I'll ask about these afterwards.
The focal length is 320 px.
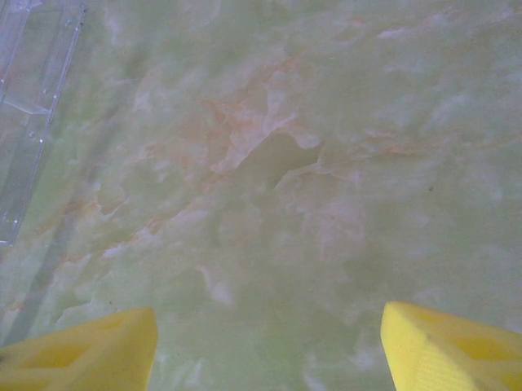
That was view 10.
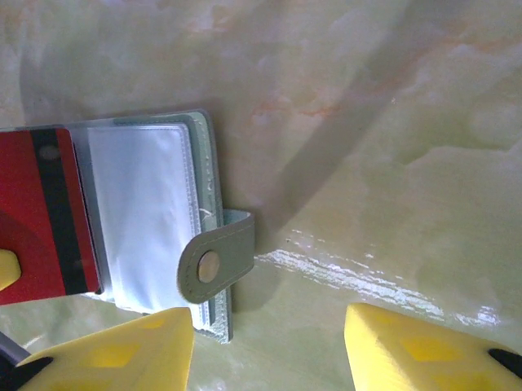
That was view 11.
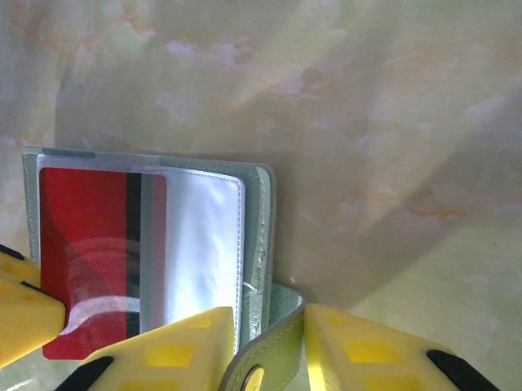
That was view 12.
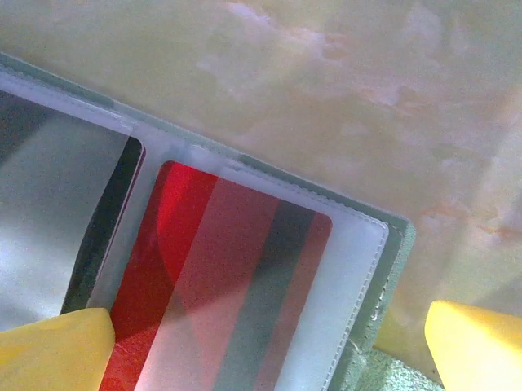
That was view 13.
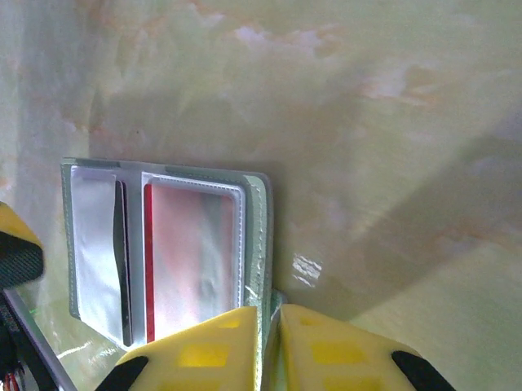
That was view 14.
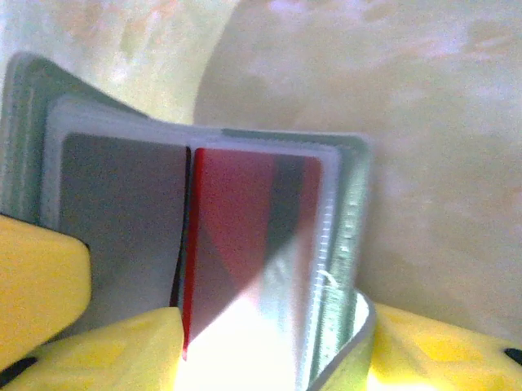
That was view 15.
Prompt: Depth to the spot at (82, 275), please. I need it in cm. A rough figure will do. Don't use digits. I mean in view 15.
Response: six centimetres

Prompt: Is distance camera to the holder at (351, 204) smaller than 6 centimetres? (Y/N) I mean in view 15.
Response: N

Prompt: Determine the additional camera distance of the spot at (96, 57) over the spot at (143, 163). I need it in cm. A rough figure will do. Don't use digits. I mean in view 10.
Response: four centimetres

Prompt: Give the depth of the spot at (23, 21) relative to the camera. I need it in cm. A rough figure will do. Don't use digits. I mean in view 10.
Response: twenty-eight centimetres

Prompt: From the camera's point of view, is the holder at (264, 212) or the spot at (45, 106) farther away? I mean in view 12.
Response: the spot at (45, 106)

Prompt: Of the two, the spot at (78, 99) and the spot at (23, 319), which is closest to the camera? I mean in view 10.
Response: the spot at (23, 319)

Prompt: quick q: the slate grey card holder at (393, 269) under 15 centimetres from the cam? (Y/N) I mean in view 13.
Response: Y

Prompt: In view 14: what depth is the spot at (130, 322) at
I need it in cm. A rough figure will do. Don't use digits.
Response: sixteen centimetres

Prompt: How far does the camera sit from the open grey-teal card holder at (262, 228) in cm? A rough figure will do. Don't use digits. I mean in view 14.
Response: eleven centimetres

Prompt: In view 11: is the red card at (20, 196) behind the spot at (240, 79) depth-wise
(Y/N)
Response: Y

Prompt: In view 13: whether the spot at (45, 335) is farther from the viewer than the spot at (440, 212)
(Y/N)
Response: N

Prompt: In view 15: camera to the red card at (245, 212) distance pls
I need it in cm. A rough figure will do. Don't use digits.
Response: eleven centimetres

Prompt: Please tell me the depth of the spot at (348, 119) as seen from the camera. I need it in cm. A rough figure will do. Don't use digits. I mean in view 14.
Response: nine centimetres

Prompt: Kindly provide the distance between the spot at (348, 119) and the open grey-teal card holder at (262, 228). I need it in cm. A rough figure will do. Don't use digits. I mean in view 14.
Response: four centimetres

